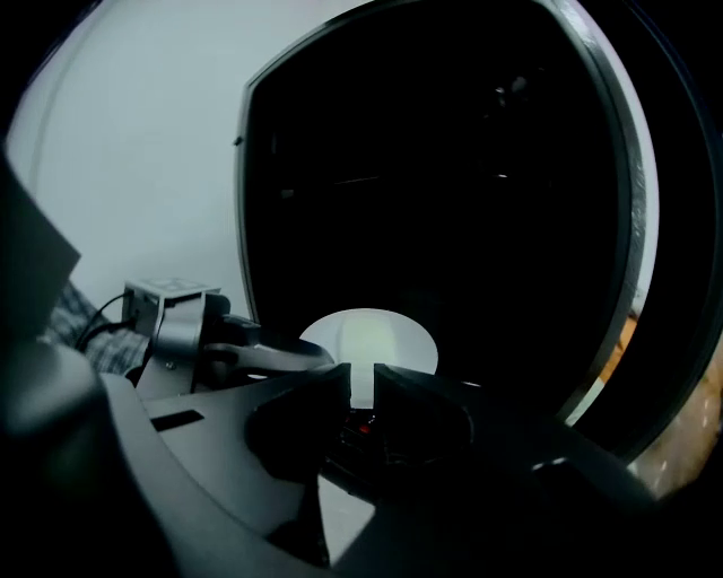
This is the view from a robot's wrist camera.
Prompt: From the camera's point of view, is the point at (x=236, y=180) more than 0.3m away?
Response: No.

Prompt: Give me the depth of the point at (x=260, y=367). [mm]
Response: The depth is 99mm.

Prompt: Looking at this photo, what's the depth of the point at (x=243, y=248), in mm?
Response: 185mm or so.

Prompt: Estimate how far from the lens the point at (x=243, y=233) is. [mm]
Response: Estimated at 179mm.

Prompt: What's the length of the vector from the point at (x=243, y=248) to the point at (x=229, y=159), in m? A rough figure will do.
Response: I get 0.12m.

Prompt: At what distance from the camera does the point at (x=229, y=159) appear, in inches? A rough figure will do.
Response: The depth is 6in.

